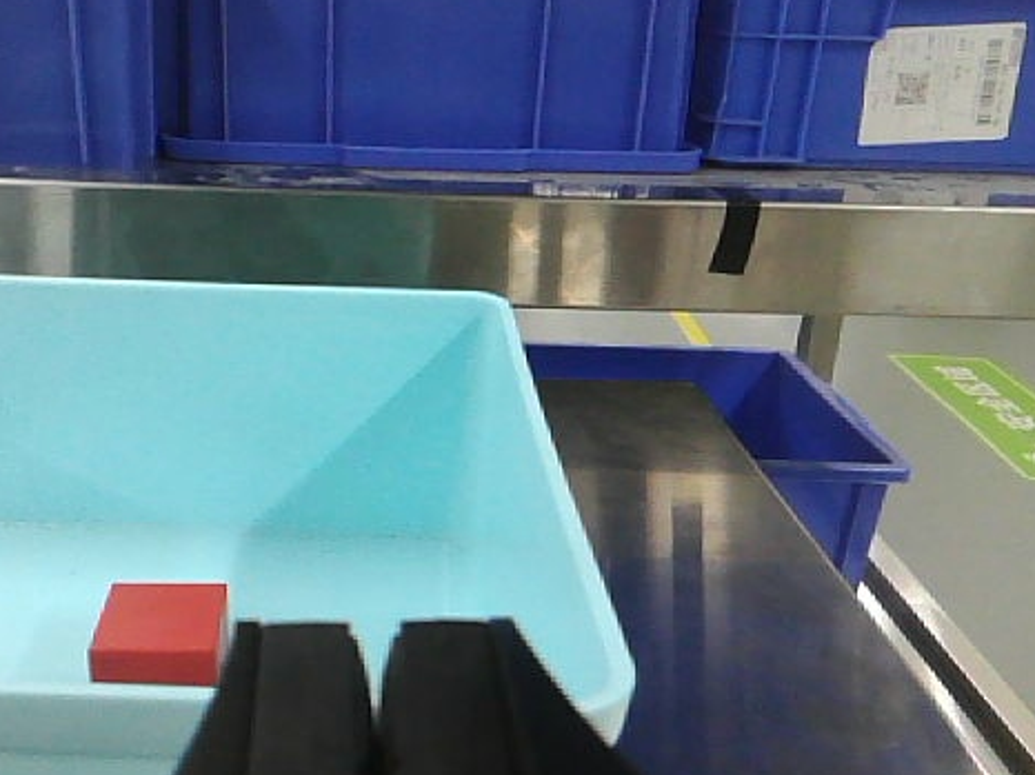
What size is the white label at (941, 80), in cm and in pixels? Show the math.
Real size ~ 7.0 cm
Opposite edges: (940, 25), (944, 142)
Size in pixels = sqrt((944 - 940)**2 + (142 - 25)**2) = 117 px
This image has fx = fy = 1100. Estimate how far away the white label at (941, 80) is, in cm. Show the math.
Depth = focal length * real size / size in pixels = 1100 * 7.0 / 117 = 65.8 cm
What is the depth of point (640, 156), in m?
0.70
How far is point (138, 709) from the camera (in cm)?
19.2
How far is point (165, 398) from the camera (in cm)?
40.3
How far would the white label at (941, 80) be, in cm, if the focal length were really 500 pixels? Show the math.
Depth = focal length * real size / size in pixels = 500 * 7.0 / 117 = 29.9 cm
